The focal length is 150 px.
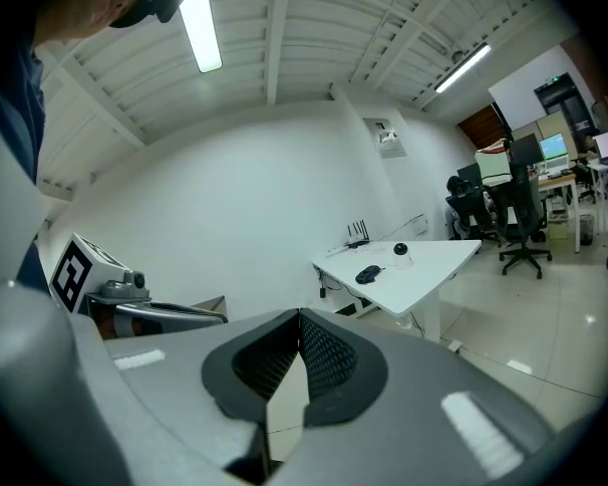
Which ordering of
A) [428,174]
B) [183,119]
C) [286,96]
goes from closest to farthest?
1. [183,119]
2. [286,96]
3. [428,174]

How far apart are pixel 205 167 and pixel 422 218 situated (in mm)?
2517

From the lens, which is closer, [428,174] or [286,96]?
[286,96]

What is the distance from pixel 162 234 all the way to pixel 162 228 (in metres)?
0.062

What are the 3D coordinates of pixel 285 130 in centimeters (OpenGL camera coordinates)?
(-20.6, 128.0, -146.6)

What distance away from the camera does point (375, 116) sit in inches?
58.68

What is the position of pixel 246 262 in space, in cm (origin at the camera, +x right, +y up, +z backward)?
(-54.4, -18.8, -137.8)

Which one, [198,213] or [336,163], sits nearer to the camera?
[198,213]

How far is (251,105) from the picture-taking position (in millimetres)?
1383

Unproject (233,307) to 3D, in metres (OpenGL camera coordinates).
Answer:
(-0.683, -0.636, -1.343)

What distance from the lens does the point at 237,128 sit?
1356 millimetres

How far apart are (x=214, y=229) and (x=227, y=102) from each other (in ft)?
5.079

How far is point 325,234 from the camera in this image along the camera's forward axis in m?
1.544

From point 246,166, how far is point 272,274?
44.16 inches

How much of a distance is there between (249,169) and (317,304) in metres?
1.551

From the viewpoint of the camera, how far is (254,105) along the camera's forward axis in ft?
4.562

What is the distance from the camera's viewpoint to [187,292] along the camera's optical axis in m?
1.248

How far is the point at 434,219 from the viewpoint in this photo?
1.638 metres

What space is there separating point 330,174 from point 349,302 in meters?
1.429

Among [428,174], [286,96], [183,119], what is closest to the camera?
[183,119]

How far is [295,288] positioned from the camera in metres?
1.467

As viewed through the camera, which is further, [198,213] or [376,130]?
[376,130]

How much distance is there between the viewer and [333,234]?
156.2 centimetres
